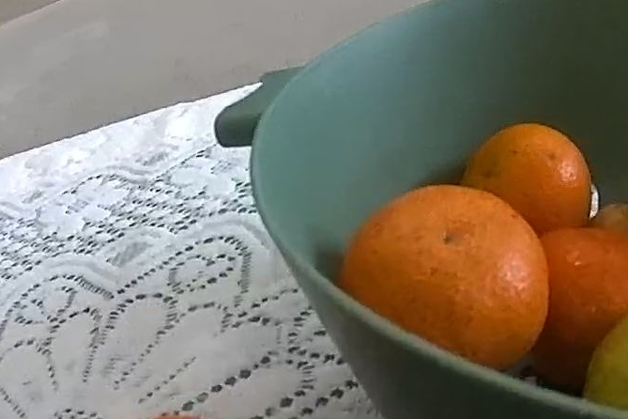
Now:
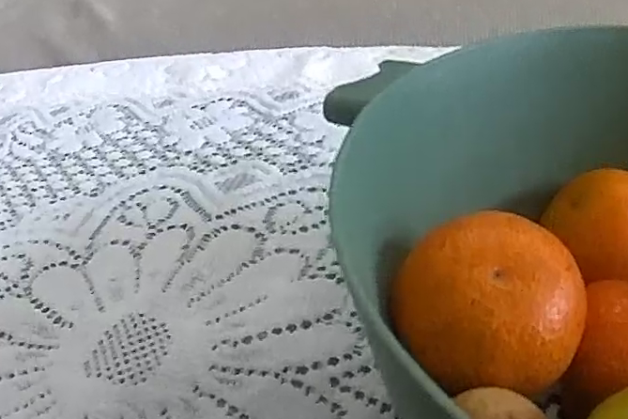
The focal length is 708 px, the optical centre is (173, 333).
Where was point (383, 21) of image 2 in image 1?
[231, 66]
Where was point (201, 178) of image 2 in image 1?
[91, 259]
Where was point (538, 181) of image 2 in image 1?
[441, 164]
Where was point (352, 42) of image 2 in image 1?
[206, 93]
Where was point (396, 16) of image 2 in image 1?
[243, 58]
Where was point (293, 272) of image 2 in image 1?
[214, 326]
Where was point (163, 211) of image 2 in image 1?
[61, 301]
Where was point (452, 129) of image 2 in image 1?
[351, 125]
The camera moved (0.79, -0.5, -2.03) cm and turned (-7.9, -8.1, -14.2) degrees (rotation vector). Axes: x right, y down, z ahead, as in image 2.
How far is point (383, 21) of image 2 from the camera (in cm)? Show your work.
Match in image 1: (231, 66)
Lens distortion: too large to triangulate
Depth ≈ 44.8 cm
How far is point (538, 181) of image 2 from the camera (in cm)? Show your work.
Match in image 1: (441, 164)
Lens distortion: too large to triangulate
Depth ≈ 20.1 cm
